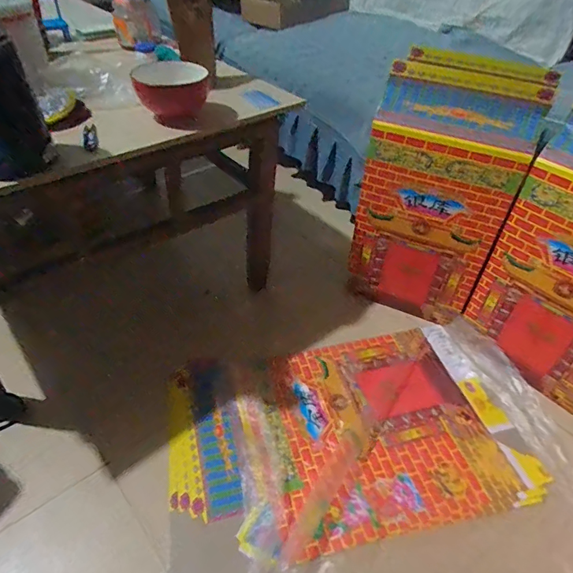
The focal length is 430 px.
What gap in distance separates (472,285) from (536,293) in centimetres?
14.6

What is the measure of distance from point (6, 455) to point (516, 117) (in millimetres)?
1213

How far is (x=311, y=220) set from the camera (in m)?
1.191

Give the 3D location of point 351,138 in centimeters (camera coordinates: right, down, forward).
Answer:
(21.5, -48.8, 142.0)

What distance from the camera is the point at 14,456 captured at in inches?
34.22

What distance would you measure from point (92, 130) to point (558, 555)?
1.116 m

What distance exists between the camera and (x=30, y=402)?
94.9 centimetres

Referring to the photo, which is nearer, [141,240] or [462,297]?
[141,240]

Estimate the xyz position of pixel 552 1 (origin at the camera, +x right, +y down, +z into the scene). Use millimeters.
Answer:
(864, -926, 1397)

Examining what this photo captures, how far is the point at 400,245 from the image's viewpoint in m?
1.060

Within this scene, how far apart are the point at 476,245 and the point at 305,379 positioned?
0.501 metres

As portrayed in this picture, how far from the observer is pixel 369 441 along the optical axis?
0.912 m

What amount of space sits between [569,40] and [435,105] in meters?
0.916

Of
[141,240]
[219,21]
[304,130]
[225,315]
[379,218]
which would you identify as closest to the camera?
[141,240]

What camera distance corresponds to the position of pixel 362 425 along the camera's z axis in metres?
0.934

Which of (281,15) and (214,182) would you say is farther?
(281,15)

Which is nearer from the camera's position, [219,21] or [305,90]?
[305,90]

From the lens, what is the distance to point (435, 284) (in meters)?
1.079

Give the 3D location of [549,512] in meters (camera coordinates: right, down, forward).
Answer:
(0.499, 0.429, 0.816)

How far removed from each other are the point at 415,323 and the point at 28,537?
0.963 m

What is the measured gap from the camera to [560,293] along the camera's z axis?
0.886 m

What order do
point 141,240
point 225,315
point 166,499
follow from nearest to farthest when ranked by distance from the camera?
point 166,499 < point 141,240 < point 225,315

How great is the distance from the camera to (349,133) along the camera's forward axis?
4.630ft
